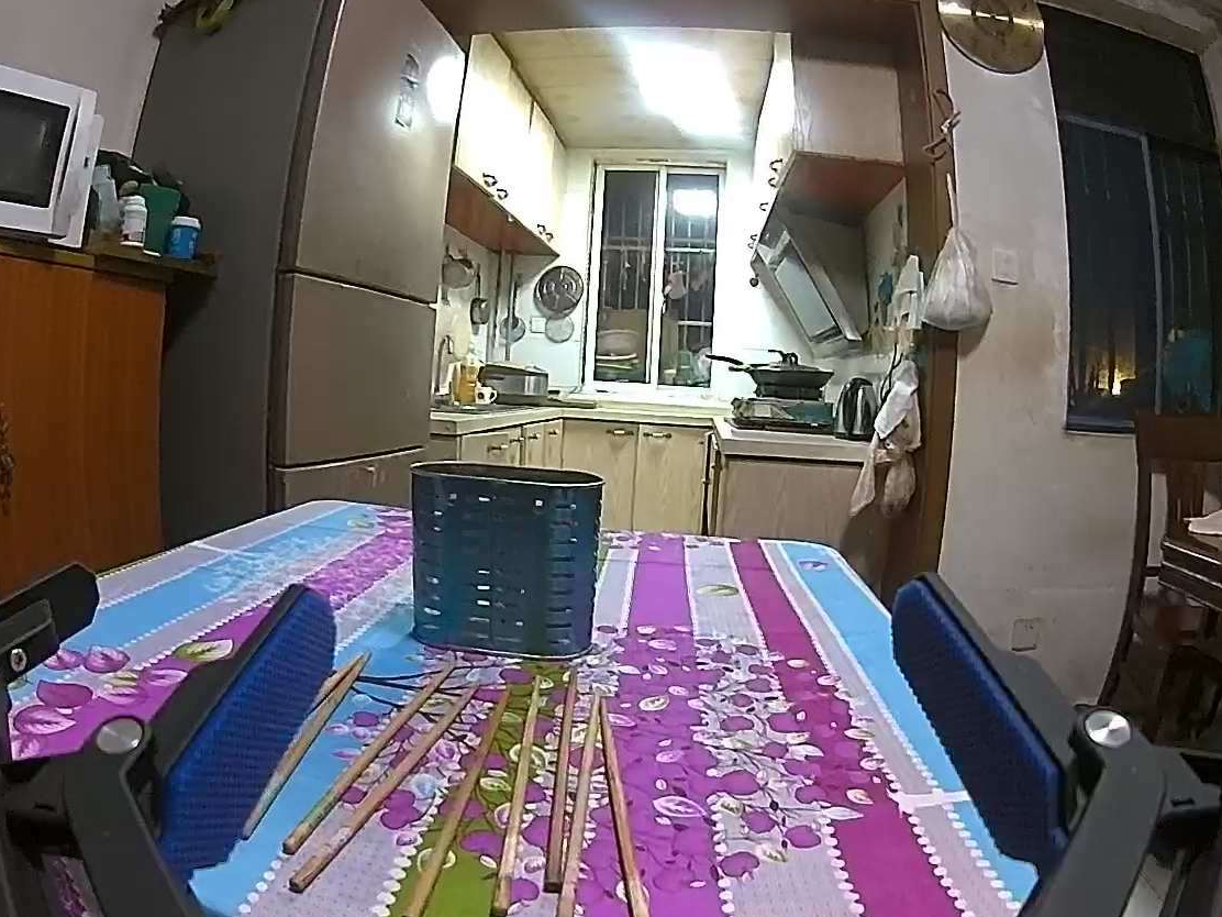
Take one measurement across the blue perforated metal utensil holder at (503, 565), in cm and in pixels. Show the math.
True span ≈ 14.1 cm
Edges: (415, 553), (596, 566)
Span in the image = sqrt((596 - 415)^2 + (566 - 553)^2) = 181 px
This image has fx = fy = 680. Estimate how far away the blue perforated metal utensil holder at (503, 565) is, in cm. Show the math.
Depth = focal length * true span / span in the image = 680 * 14.1 / 181 = 53.0 cm
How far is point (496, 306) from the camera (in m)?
3.870
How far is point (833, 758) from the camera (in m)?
0.353
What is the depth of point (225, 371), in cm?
111.7
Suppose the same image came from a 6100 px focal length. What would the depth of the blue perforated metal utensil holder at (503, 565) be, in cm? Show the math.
Depth = focal length * true span / span in the image = 6100 * 14.1 / 181 = 475.2 cm
